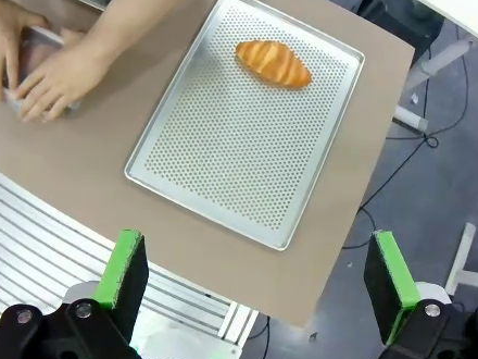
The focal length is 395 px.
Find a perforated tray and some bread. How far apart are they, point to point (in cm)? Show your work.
Perforated tray: pixel (233, 164), depth ~ 67.9 cm
Bread: pixel (273, 63), depth ~ 67.7 cm
Gap across the image ~ 18.7 cm
Depth gap = 67.9 - 67.7 = 0.2 cm
Straight-line distance = sqrt(gap across the image**2 + depth gap**2) = sqrt(18.7**2 + 0.2**2) = 18.7 cm
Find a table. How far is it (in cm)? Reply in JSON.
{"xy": [48, 164], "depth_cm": 63.6}
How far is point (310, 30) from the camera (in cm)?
74.4
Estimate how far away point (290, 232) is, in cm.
66.3
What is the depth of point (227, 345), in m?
0.726
